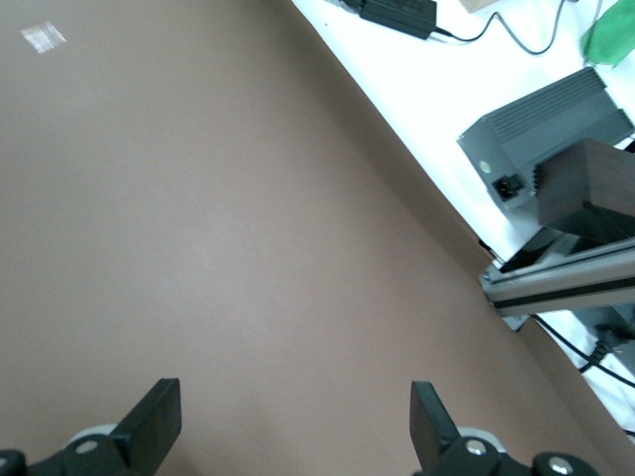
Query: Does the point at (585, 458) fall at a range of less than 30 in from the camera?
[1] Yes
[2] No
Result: [1]
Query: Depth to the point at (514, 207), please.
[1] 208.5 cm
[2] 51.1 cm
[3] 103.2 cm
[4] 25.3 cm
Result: [2]
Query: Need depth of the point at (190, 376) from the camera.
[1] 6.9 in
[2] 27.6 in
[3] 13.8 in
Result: [3]
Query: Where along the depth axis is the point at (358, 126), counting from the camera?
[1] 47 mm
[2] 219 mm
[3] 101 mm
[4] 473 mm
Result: [4]
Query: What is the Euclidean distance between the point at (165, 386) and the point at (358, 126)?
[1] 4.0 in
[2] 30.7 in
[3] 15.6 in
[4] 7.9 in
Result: [3]
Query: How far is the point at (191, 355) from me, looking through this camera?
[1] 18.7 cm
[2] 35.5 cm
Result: [2]
